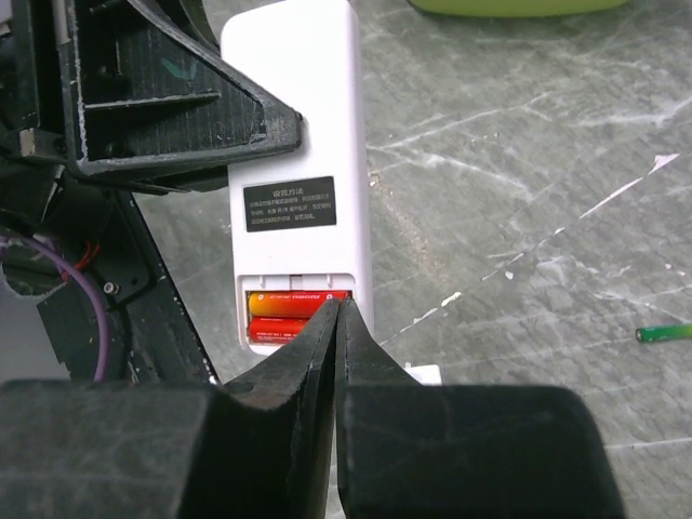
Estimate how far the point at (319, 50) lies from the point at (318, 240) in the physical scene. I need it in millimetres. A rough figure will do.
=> 66
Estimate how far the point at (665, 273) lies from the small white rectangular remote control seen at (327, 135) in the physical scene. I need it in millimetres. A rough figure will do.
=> 319
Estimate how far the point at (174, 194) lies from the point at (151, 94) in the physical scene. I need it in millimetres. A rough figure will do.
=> 272
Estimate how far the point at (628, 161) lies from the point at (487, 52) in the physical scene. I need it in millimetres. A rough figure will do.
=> 162
